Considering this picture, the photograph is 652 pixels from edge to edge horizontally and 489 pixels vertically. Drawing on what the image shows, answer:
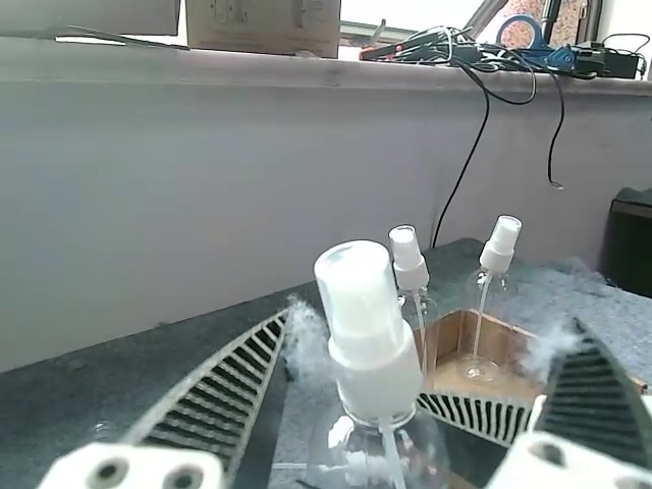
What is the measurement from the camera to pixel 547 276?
63.3 cm

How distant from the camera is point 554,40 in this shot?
4.108 ft

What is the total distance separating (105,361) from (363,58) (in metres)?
0.46

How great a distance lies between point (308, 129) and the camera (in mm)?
534

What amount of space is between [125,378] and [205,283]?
134 millimetres

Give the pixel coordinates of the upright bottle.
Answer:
(375, 457)

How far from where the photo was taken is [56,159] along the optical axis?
1.274 ft

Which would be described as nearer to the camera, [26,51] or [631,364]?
[26,51]

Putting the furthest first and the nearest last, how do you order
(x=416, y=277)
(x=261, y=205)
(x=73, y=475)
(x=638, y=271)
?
(x=638, y=271) → (x=261, y=205) → (x=416, y=277) → (x=73, y=475)

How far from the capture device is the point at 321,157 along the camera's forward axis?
0.56 meters

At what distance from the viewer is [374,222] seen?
645mm

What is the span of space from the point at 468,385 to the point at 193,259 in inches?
11.81

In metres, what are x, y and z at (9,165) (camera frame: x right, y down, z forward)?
(-0.254, -0.064, 0.369)

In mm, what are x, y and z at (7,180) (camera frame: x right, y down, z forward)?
(-257, -52, 371)

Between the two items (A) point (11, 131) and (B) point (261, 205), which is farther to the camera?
(B) point (261, 205)

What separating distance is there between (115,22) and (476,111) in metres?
0.53

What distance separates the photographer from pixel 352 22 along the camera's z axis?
115.9 centimetres

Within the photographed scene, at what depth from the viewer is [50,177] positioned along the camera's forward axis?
1.279 feet
